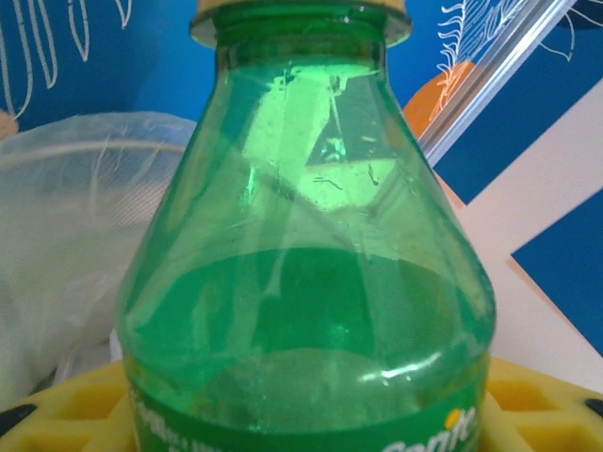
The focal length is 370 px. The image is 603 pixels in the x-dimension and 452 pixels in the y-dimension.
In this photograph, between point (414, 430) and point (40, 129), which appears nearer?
point (414, 430)

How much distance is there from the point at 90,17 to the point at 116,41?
0.076ft

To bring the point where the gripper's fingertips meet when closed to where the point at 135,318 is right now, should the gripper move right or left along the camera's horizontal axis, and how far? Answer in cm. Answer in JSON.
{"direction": "left", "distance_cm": 2.8}

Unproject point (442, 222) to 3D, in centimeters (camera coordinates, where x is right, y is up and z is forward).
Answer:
(2.5, 0.0, 6.5)

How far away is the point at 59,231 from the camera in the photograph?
231mm

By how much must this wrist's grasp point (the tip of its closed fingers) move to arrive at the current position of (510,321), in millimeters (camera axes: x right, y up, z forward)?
(365, -135, 553)

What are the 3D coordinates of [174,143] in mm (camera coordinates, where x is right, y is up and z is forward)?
(-83, 53, 241)

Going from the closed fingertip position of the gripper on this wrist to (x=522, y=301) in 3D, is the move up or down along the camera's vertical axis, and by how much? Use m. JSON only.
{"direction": "down", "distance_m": 0.095}

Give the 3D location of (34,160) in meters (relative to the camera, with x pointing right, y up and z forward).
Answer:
(-0.141, 0.034, 0.193)

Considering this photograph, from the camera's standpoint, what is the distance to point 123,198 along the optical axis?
244mm

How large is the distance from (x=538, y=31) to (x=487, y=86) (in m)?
0.092

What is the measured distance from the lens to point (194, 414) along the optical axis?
50 millimetres

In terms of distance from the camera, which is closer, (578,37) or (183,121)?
(183,121)

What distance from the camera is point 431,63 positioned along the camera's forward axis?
1.668 feet

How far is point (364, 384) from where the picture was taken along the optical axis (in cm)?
5.1

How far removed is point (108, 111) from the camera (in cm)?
31.8

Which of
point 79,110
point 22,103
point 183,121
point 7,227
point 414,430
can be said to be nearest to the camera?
point 414,430

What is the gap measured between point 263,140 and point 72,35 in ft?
0.897

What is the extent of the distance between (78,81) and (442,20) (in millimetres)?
406

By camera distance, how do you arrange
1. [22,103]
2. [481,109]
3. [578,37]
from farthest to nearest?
[481,109] > [578,37] > [22,103]

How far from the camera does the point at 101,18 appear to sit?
0.259 metres

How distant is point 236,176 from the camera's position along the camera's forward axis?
6.5 centimetres

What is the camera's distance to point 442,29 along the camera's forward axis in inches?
18.17

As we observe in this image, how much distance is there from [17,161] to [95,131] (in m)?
0.044

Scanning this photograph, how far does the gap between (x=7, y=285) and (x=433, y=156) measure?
0.647 metres

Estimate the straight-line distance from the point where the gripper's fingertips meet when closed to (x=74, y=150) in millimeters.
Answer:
188

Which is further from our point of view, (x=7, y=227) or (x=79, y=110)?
(x=79, y=110)
